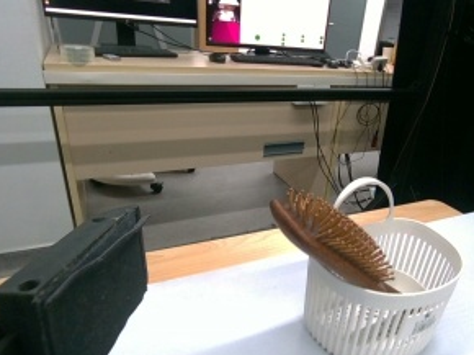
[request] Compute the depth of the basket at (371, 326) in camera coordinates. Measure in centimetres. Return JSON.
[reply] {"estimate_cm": 31.6}
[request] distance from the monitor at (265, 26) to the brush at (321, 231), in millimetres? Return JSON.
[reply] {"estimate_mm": 1646}
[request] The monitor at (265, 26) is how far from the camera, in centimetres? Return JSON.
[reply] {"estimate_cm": 169.0}
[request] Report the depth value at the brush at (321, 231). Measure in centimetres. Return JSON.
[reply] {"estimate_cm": 27.4}
